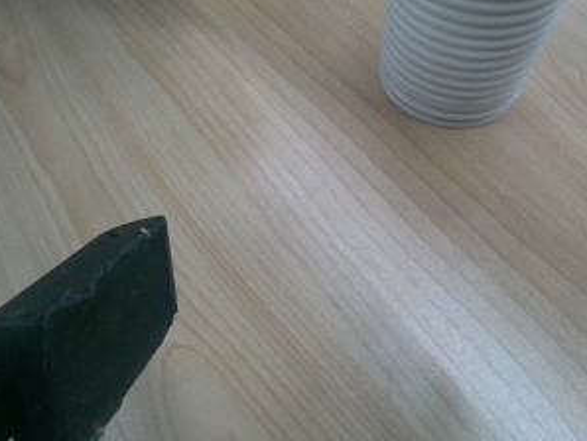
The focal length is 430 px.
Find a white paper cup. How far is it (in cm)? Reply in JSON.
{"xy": [471, 16], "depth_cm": 15.4}
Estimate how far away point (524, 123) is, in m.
0.207
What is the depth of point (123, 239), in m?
0.077
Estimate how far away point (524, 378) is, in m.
0.149
